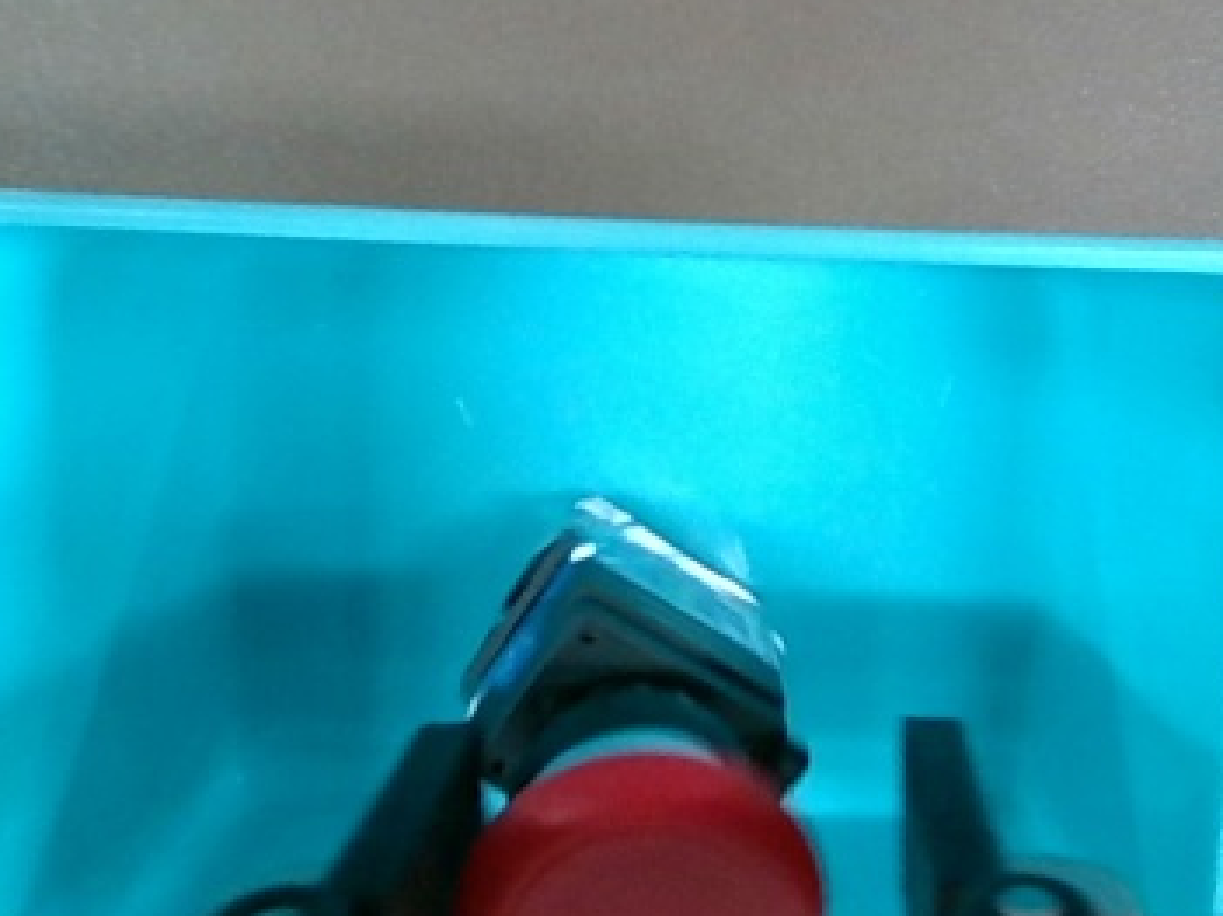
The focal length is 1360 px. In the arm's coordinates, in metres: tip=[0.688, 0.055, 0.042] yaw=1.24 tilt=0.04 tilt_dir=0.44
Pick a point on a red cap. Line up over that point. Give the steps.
Red cap: at (639, 903)
Where the gripper would land: (692, 793)
Error right in the image ≈ -0.003 m
Error up in the image ≈ 0.009 m (measured in the arm's xy plane; from this camera angle, the point appears below the landing spot)
Image right, in the arm's axes = (cos(yaw), sin(yaw)) = (cos(1.24), sin(1.24)) = (0.325, 0.946)
Image up, in the arm's axes = (-sin(yaw), cos(yaw)) = (-0.946, 0.325)
Move = error right * image right + error up * image up = -0.003 * (0.325, 0.946) + 0.009 * (-0.946, 0.325) = (-0.009, 0.000) m
Target = tip + move = (0.688, 0.055) + (-0.009, 0.000) = (0.679, 0.055) m
Distance to move = sqrt((-0.009)^2 + 0.000^2) = 0.009 m
Lined up before moving (within 0.02 m)? 0.009 < 0.02, so yes
